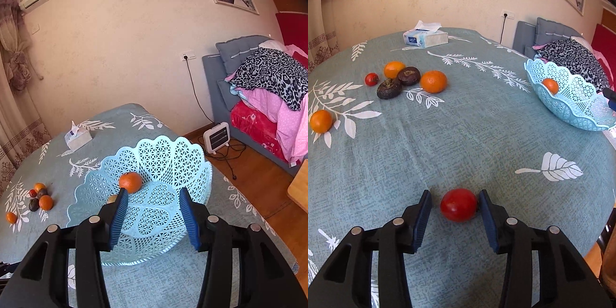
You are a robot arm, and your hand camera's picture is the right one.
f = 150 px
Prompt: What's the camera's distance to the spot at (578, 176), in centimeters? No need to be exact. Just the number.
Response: 15

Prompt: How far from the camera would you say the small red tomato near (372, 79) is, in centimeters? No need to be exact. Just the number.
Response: 20

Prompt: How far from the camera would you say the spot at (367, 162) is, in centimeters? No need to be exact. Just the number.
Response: 13

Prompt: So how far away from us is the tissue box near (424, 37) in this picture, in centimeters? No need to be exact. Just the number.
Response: 30

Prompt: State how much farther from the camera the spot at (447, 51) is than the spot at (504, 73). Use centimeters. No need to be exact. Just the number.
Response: 5

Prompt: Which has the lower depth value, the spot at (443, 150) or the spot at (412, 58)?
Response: spot at (443, 150)

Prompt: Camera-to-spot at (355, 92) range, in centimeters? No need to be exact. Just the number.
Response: 20

